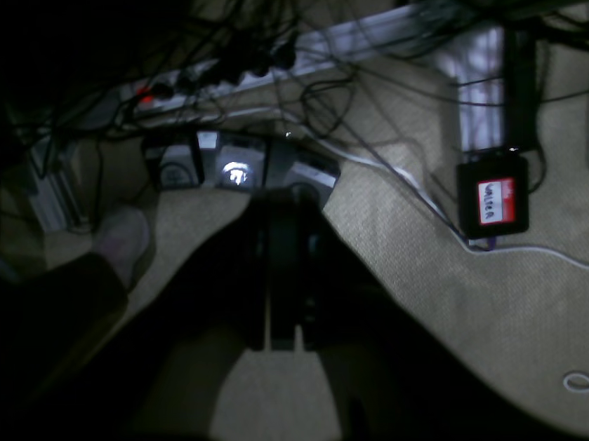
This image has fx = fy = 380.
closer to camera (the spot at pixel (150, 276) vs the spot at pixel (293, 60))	the spot at pixel (293, 60)
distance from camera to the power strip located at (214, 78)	22.5 inches
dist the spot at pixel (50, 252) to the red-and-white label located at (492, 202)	34.1 inches
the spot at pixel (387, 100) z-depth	26.0 inches
